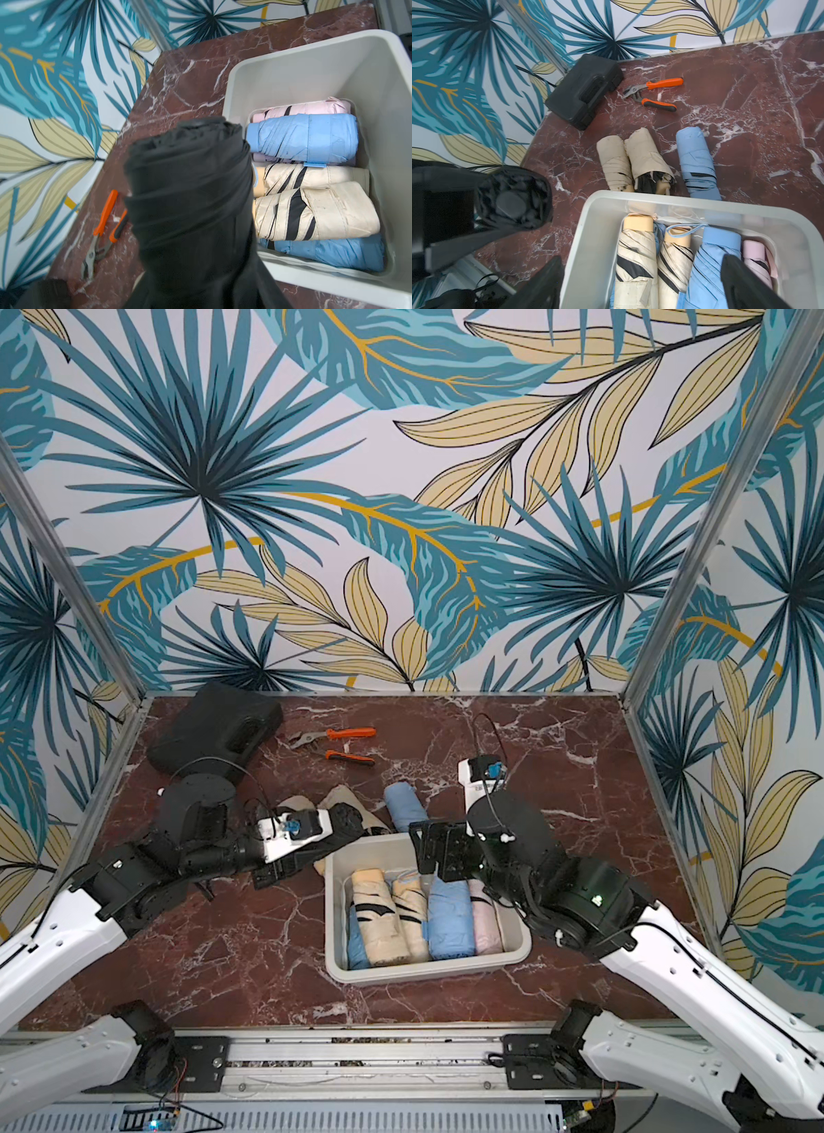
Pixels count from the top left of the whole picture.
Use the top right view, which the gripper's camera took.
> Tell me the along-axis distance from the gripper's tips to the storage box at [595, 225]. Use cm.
In the gripper's forward direction, the gap from the tips to the storage box at [595, 225] measures 16.0 centimetres.
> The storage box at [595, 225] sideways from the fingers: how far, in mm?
With respect to the gripper tips, the lateral displacement of the storage box at [595, 225] is 79 millimetres to the left.
